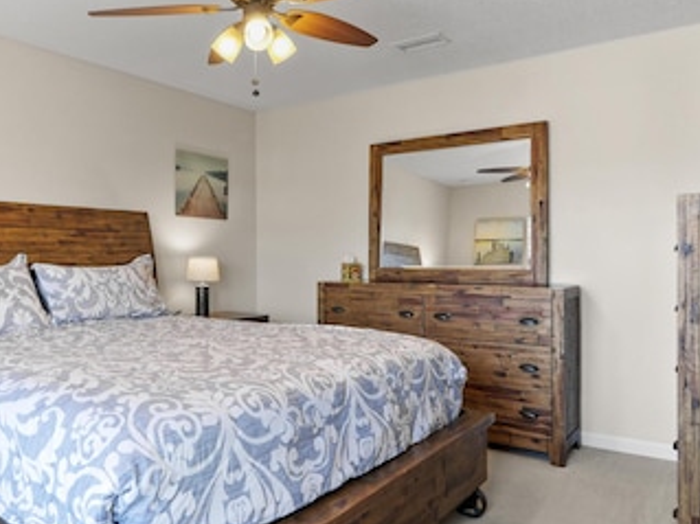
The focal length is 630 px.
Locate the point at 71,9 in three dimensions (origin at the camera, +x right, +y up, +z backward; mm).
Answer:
(-1507, 1365, -3177)

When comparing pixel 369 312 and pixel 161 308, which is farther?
pixel 369 312

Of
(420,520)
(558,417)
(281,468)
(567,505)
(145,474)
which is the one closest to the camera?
(145,474)

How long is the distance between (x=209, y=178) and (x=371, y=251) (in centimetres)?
147

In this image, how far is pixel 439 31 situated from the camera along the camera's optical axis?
3.92 metres

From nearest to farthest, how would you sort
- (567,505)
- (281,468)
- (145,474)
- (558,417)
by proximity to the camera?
1. (145,474)
2. (281,468)
3. (567,505)
4. (558,417)

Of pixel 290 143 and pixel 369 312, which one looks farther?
pixel 290 143

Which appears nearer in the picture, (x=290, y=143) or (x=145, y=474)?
(x=145, y=474)

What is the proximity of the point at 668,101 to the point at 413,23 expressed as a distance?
5.25 ft

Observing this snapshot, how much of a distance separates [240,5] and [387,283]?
2.71 m

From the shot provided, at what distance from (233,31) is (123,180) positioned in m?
2.14

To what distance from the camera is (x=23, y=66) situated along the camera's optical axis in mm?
3609

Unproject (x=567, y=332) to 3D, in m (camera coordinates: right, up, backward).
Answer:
(1.24, -0.42, -4.08)

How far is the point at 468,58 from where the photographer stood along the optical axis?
446 centimetres

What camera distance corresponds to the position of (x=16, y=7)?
3099 millimetres

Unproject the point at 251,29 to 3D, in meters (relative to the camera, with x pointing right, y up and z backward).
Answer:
(-0.40, 0.91, -2.44)

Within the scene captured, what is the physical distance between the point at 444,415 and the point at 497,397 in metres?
1.32

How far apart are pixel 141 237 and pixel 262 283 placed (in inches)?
61.8

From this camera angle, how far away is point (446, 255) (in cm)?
475

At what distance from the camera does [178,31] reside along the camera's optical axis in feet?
11.8

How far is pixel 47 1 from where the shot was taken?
3047 mm

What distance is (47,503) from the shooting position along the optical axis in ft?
4.85

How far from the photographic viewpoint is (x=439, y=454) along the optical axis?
2613mm
